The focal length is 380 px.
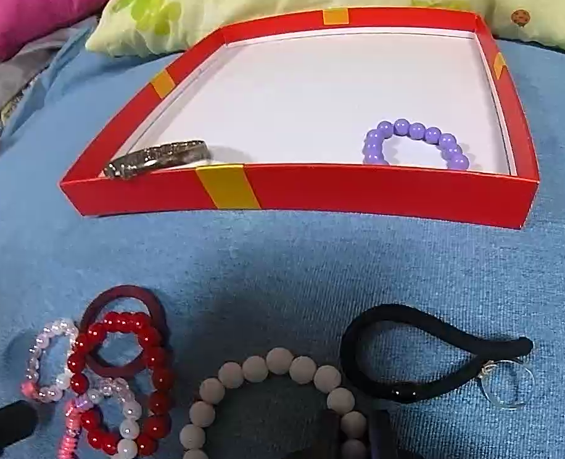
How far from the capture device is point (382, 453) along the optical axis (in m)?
0.077

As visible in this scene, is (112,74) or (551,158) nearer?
(551,158)

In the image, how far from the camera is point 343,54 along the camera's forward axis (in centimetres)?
30.2

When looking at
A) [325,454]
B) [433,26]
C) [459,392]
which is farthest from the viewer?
[433,26]

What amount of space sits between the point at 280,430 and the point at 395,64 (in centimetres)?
26.9

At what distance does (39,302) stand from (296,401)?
175 mm

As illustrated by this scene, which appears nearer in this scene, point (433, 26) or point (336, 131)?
point (336, 131)

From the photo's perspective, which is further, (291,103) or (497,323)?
(291,103)

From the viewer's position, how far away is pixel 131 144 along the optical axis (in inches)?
10.89

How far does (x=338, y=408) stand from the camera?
0.368 feet

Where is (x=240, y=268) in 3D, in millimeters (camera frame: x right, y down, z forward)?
(-19, 17, 167)

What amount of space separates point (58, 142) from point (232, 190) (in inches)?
12.13

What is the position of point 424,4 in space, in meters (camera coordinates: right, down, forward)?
(0.122, -0.232, 0.310)

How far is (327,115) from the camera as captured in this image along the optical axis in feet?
0.763

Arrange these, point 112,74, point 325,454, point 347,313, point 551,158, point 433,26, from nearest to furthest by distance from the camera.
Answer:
point 325,454 < point 347,313 < point 551,158 < point 433,26 < point 112,74

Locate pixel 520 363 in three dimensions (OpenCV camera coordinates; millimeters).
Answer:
(84, 44, 108)

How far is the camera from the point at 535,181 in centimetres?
12.7

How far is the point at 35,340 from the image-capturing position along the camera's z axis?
0.177 metres

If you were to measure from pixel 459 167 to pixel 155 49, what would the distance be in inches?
16.99

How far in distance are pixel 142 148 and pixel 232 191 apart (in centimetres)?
12.8

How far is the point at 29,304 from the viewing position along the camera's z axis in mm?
200

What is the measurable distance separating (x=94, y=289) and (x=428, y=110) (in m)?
0.219

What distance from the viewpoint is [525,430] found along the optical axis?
9.3 cm
